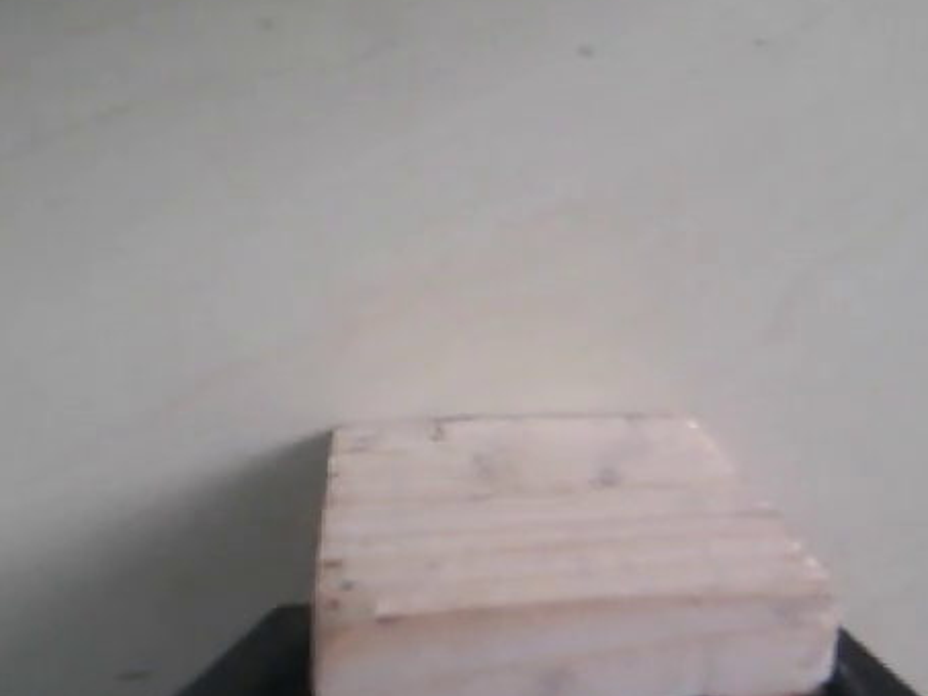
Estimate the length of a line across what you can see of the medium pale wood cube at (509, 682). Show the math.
Physical size ~ 4.8 cm
Edge pixels: (314, 682), (826, 682)
Apparent size = 826 - 314 = 512 px
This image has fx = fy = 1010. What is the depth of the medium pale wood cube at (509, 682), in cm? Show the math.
Depth = focal length * physical size / apparent size = 1010 * 4.8 / 512 = 9.5 cm
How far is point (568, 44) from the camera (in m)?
0.122
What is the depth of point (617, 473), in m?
0.118
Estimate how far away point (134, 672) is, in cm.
14.0
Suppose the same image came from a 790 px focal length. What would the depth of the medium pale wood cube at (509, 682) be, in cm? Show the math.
Depth = focal length * physical size / apparent size = 790 * 4.8 / 512 = 7.4 cm
